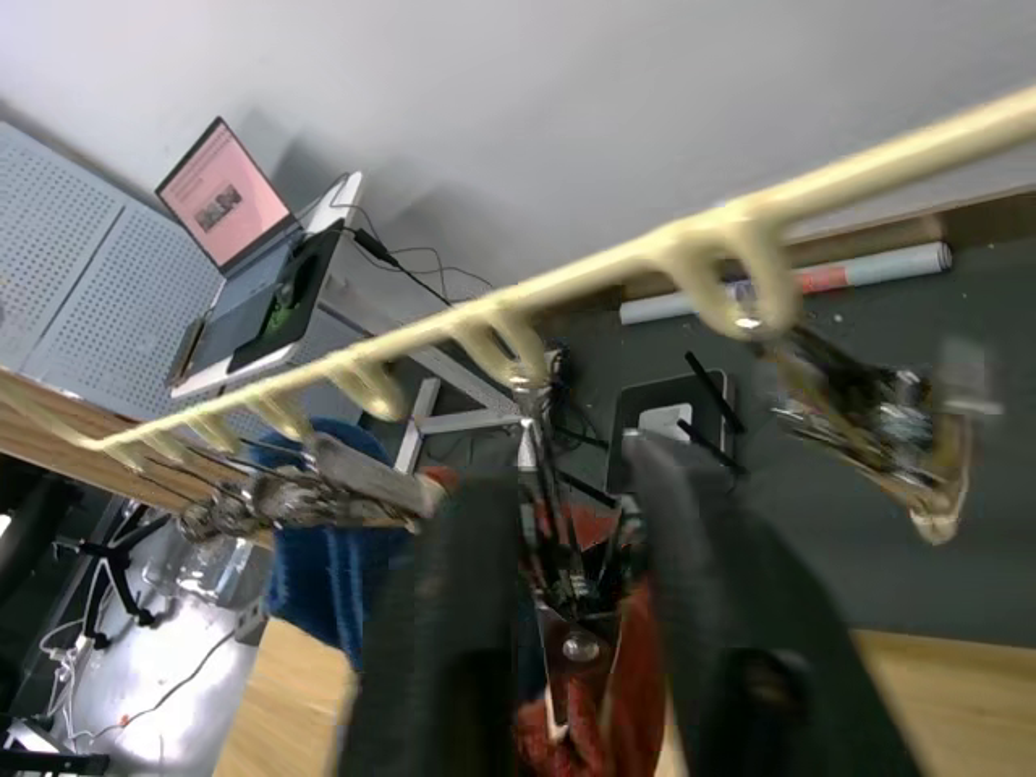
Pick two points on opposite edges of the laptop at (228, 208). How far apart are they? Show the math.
Physical span ≈ 39.5 cm
Edges: (212, 124), (253, 337)
Span in pixels = √((253 − 212)² + (337 − 124)²) = 217 px
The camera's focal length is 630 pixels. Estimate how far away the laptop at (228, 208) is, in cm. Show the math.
Depth = focal length × physical span ÷ span in pixels = 630 × 39.5 ÷ 217 = 114.7 cm
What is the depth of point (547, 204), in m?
1.157
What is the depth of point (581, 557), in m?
0.110
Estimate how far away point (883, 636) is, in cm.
24.7
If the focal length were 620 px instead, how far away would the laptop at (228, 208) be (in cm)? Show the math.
Depth = focal length × physical span ÷ span in pixels = 620 × 39.5 ÷ 217 = 112.9 cm
